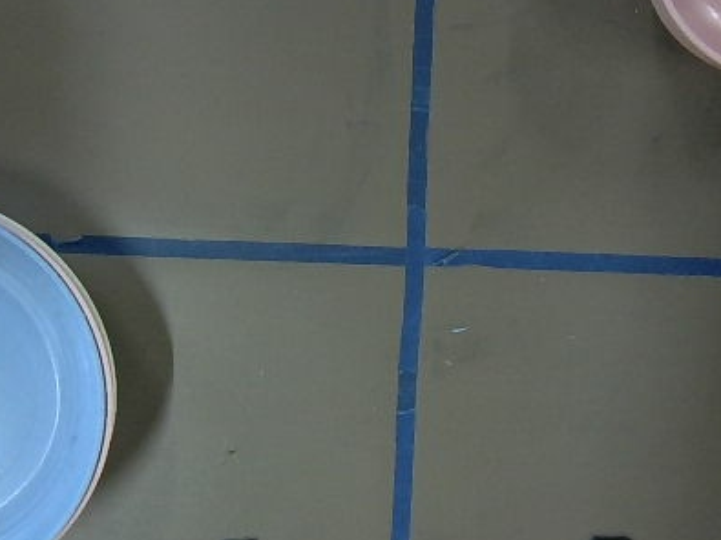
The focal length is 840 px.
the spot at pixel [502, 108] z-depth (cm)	44
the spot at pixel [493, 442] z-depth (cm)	46
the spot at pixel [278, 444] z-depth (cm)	46
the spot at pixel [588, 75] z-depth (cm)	44
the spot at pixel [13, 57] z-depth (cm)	44
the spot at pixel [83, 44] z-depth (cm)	44
